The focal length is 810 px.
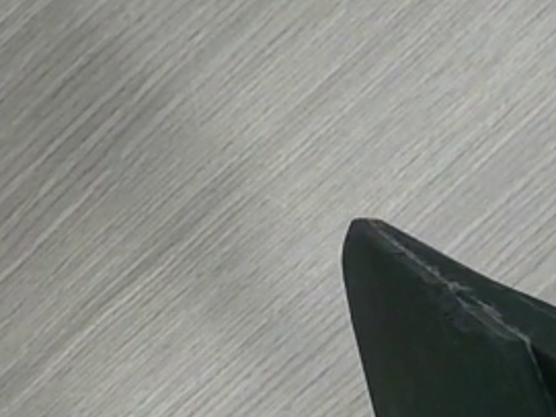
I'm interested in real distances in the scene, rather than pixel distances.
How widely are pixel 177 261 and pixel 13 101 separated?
83 mm

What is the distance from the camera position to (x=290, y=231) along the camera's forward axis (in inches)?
11.69

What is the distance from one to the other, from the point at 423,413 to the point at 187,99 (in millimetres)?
187

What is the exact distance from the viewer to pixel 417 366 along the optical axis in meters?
0.122

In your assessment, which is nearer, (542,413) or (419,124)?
(542,413)

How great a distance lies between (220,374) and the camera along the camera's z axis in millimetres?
299

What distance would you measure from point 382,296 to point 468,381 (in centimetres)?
3.1

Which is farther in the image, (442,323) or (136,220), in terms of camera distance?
(136,220)

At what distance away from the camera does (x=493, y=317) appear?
0.103 metres

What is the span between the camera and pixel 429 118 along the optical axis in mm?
300

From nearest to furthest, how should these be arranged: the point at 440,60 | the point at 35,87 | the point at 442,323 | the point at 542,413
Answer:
the point at 542,413
the point at 442,323
the point at 35,87
the point at 440,60

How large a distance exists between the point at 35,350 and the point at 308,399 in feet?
0.329

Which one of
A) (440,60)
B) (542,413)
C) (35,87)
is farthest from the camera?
(440,60)

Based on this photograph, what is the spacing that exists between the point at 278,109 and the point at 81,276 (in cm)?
9.3

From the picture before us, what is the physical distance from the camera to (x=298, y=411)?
0.998 ft

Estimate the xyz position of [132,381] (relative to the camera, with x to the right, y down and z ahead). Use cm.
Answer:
(-5.3, 6.2, 29.4)

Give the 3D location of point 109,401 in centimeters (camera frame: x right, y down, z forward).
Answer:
(-6.2, 7.0, 29.4)

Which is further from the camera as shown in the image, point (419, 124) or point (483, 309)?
point (419, 124)

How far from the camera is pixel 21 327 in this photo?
0.286 m

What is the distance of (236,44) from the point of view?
0.287 meters

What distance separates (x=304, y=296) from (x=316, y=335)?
15 mm

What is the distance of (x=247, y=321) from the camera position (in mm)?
298

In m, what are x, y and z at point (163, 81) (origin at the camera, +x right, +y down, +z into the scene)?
(-0.041, -0.046, 0.285)
